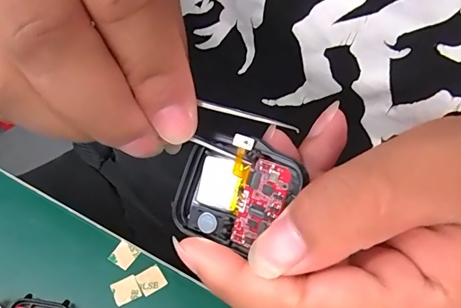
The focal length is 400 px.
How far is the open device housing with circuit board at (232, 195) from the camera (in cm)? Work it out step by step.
Edges: (191, 140), (306, 184)
True size ~ 4.2 cm
Size in pixels = sqrt((306 - 191)**2 + (184 - 140)**2) = 123 px
Depth = focal length * true size / size in pixels = 400 * 4.2 / 123 = 13.7 cm
